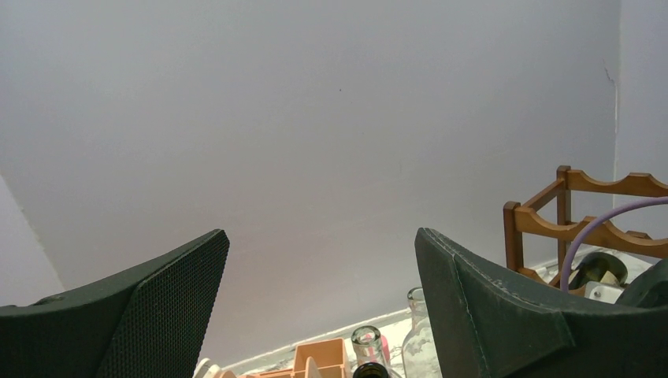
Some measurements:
Question: 40 in — is the back wall at x=321, y=236 closer than that to the camera? Answer yes or no.
Answer: yes

Question: Which one is deeper in the image, pixel x=136, y=111 or pixel x=498, y=71?
Answer: pixel x=498, y=71

Question: Give the depth of pixel x=596, y=293 relative to the camera. Use inches. Just the number.
Answer: 15

